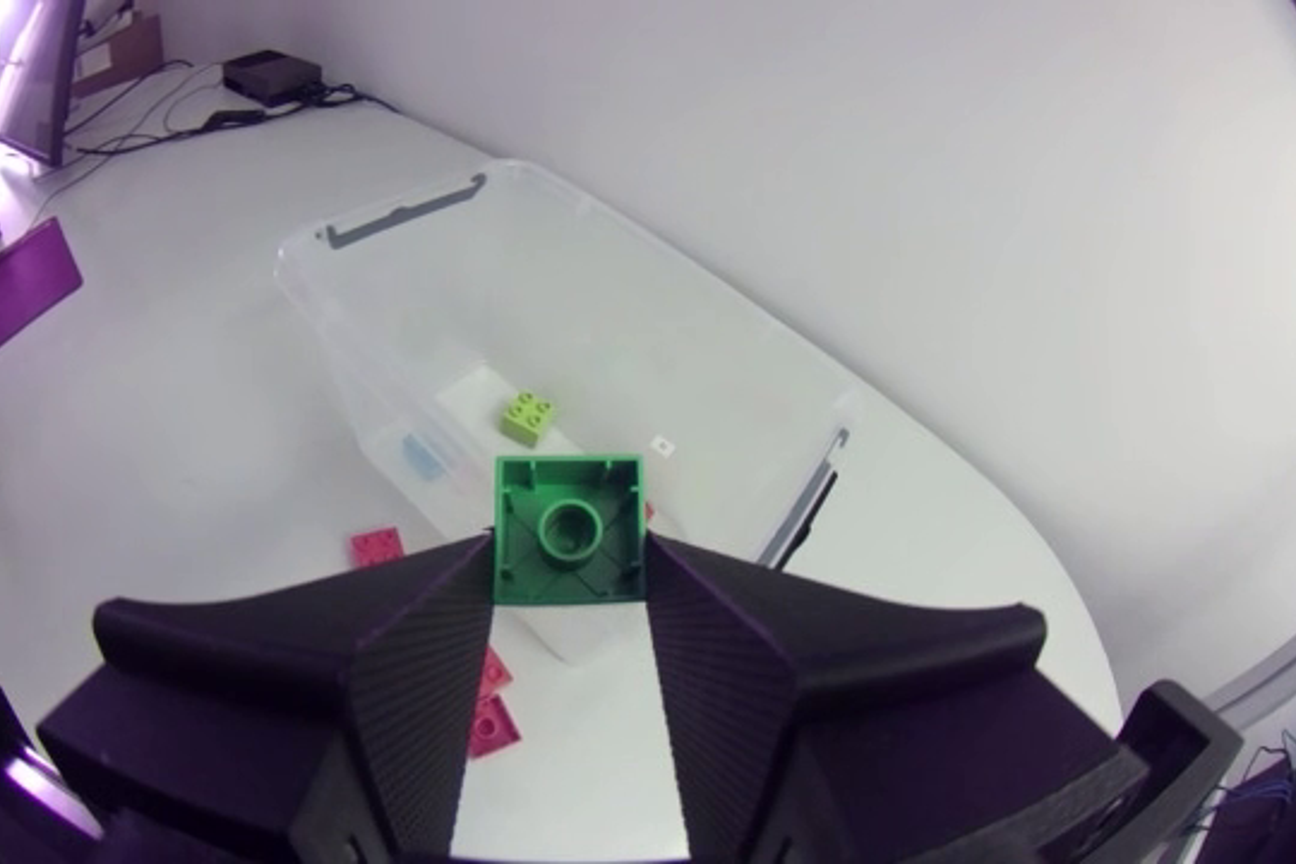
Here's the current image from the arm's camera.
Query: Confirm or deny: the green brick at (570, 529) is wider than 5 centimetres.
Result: nope
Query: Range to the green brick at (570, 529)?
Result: I'd say 0.110 metres.
